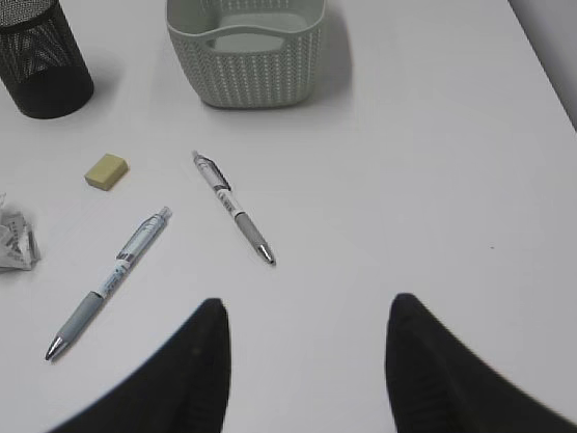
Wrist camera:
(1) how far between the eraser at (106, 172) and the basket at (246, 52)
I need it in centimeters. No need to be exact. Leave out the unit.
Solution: 16
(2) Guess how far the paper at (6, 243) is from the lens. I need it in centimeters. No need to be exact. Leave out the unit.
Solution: 39
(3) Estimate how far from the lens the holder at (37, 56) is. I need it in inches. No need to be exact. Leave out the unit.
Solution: 18
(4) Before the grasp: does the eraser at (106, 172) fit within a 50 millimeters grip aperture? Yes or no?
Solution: yes
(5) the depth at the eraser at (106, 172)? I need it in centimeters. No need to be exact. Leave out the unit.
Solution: 45
